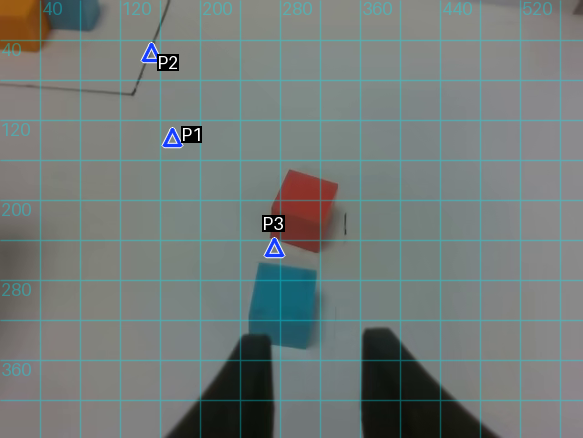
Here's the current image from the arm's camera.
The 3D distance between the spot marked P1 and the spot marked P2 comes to 13 centimetres.
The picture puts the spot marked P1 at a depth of 49 centimetres.
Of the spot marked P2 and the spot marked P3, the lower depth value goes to the spot marked P3.
